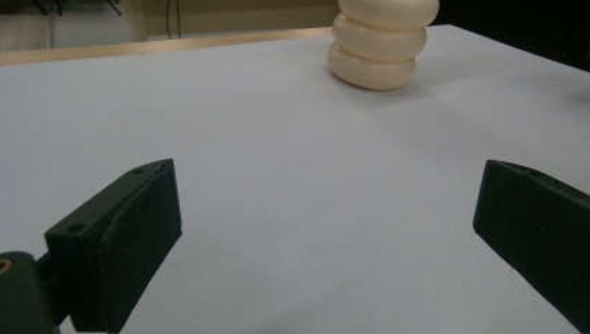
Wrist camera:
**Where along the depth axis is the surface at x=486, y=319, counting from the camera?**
Around 15 centimeters.

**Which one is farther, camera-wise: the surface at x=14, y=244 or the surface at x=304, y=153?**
The surface at x=304, y=153 is further away.

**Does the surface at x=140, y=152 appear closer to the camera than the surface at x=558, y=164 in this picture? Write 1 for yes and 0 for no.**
1

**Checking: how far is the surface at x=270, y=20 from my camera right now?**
Somewhere near 151 centimeters.

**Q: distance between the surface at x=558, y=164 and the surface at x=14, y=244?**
About 39 centimeters apart.

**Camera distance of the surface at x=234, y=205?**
About 19 centimeters from the camera.

